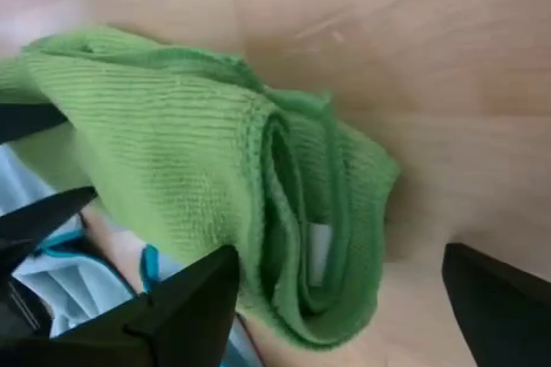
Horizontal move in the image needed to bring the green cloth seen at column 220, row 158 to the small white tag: right.
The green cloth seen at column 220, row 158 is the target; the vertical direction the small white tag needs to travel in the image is up.
